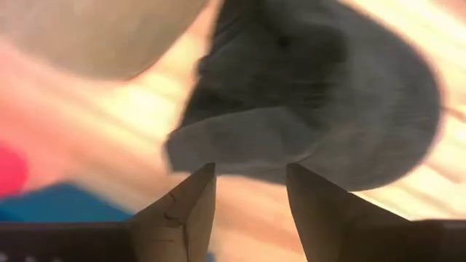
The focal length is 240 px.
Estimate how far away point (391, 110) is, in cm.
20.1
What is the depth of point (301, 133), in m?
0.200
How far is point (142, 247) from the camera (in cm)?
3.4
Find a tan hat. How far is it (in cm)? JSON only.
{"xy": [99, 38], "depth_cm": 16.4}
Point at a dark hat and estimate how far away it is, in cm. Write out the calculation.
Pixel: (316, 94)
Opposite edges: (198, 78), (440, 107)
Size in the image = √((440 - 198)² + (107 - 78)²) = 244 px
Physical size ≈ 21.2 cm
Depth = focal length · physical size / size in the image = 240 · 21.2 / 244 = 20.9 cm
